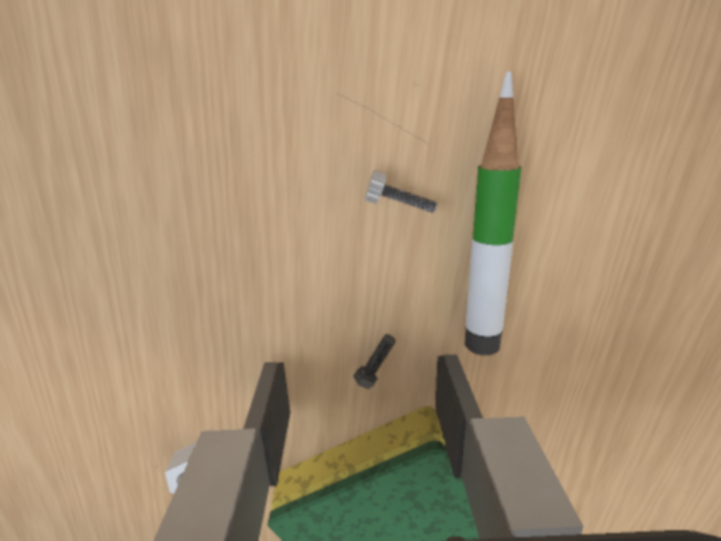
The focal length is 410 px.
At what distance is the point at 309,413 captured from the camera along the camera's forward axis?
16.3 centimetres

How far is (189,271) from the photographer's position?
13.7cm

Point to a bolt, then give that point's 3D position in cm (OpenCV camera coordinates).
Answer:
[369,369], at (0.3, 3.6, 14.7)

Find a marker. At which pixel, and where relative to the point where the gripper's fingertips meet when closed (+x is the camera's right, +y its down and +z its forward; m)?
[493,230], offset (0.039, -0.055, -0.034)

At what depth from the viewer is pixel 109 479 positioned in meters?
0.176

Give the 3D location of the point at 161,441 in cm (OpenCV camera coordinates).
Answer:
(-8.2, 7.0, 16.8)

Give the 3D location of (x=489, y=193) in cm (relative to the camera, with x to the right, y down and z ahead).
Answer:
(3.7, -2.2, 11.7)

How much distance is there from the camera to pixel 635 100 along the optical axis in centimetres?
11.7

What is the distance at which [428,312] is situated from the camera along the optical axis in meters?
0.145

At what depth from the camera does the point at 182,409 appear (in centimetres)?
16.1

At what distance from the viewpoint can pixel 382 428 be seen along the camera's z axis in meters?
0.161

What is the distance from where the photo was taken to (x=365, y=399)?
16.0cm
